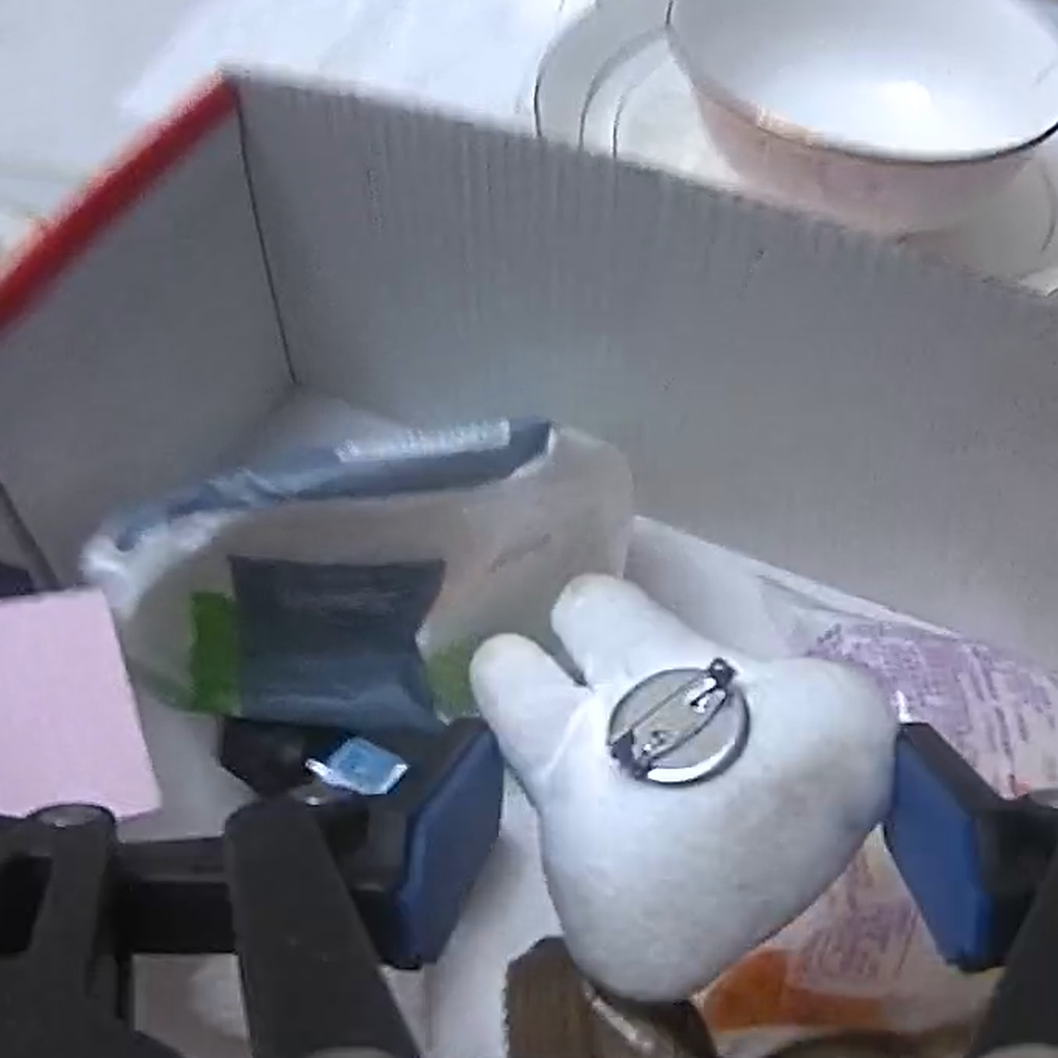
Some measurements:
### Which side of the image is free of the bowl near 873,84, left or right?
left

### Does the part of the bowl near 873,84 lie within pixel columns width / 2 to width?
yes

